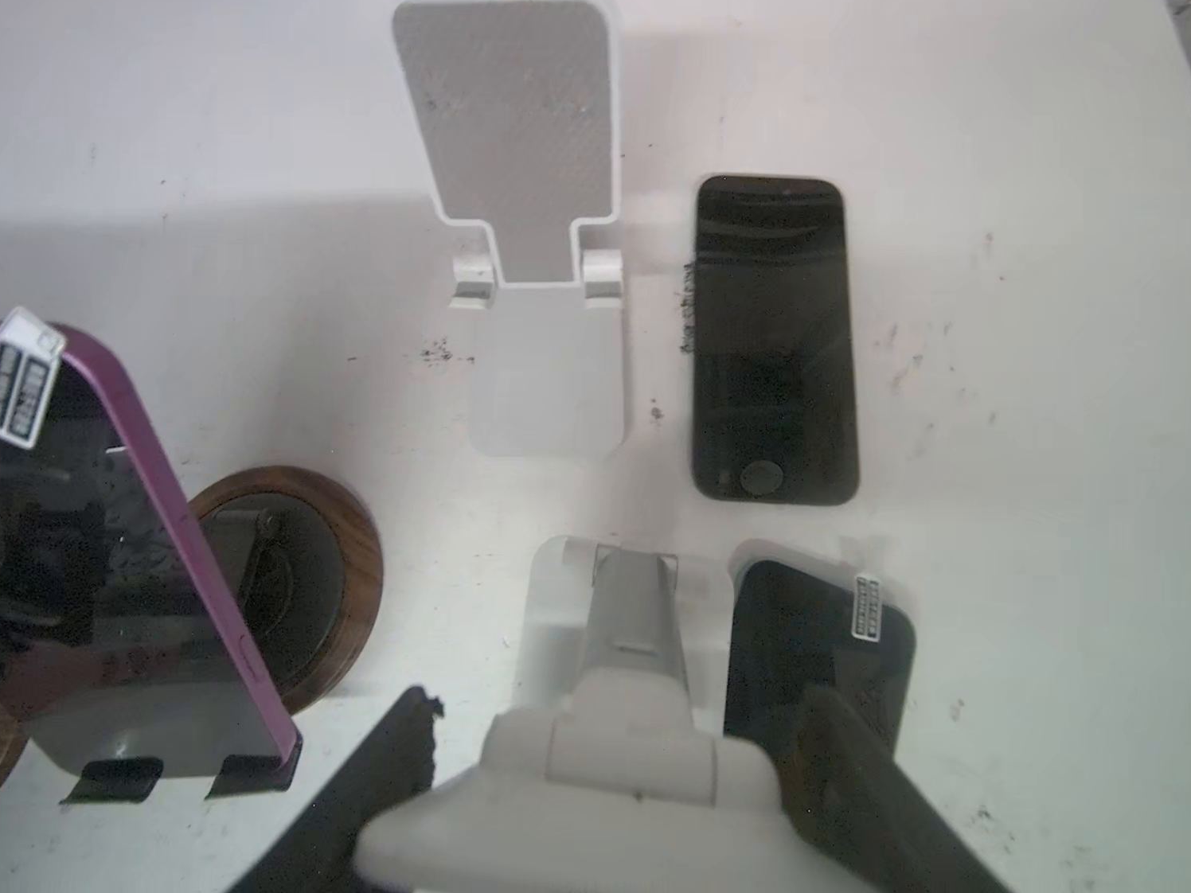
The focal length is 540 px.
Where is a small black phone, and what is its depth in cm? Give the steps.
Pixel: (771, 336)
Endpoints: (759, 176), (778, 503)
Size in the image = √((778 − 759)² + (503 − 176)²) = 328 px
True size ≈ 14.8 cm
Distance = focal length × true size ÷ size in the image = 540 × 14.8 ÷ 328 = 24.4 cm
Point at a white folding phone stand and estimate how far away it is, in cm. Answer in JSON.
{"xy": [605, 765], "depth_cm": 7.8}
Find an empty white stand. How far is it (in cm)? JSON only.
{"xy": [523, 186], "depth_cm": 18.2}
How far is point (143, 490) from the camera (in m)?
0.120
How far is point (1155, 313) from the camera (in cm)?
25.8
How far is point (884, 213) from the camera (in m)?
0.270
